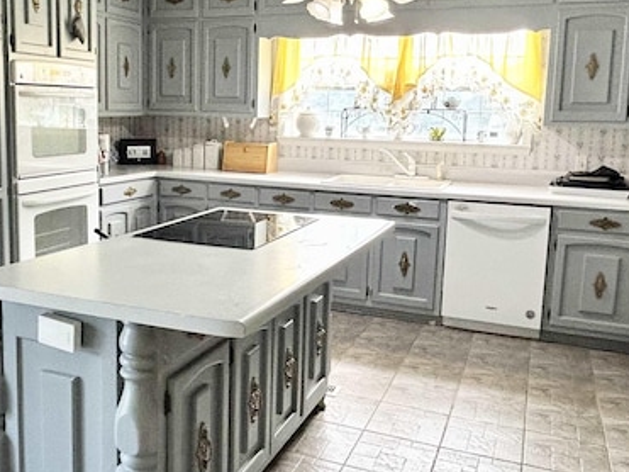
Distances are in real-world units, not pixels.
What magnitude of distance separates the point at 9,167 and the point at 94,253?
152 cm

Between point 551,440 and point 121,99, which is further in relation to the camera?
point 121,99

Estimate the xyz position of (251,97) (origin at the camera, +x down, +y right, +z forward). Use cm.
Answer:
(-100, -46, 473)

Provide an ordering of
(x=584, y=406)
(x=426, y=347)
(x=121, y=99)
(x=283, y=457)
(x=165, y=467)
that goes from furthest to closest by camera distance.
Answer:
1. (x=121, y=99)
2. (x=426, y=347)
3. (x=584, y=406)
4. (x=283, y=457)
5. (x=165, y=467)

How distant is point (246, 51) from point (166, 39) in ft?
2.17

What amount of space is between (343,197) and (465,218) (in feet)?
2.51

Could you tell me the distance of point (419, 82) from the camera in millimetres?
4624

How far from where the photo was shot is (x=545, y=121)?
4200 millimetres

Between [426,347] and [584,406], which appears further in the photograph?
[426,347]

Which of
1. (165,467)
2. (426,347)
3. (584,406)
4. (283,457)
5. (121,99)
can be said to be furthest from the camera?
(121,99)

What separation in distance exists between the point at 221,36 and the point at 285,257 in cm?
305

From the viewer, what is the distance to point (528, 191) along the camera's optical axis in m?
4.27

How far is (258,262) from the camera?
205cm

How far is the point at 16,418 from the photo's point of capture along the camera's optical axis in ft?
5.83

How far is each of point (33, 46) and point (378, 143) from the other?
2463 mm

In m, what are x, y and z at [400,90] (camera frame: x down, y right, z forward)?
(-1.01, 0.59, 4.63)

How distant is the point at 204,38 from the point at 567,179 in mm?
2639

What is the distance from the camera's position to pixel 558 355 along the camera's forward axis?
3905 millimetres

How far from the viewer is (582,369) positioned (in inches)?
147

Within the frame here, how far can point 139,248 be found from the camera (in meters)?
2.18

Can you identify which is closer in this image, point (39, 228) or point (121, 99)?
point (39, 228)

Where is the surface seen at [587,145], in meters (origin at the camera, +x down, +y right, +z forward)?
(-0.58, 1.72, 4.39)

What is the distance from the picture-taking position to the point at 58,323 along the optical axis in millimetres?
1625
